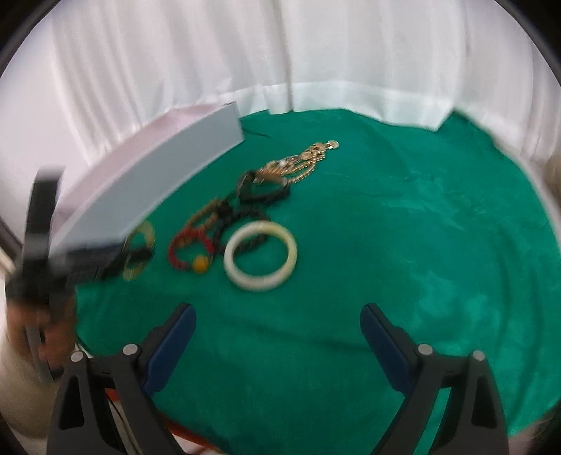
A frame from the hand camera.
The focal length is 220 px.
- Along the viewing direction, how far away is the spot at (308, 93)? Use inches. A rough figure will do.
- 19 in from the camera.
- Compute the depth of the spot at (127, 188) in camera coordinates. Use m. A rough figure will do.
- 0.31 m, roughly.
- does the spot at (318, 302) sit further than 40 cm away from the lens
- No.
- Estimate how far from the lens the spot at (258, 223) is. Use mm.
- I'd estimate 263 mm.
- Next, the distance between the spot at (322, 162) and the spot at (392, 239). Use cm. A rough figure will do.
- I'd say 19 cm.
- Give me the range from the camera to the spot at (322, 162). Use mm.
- Looks like 356 mm.
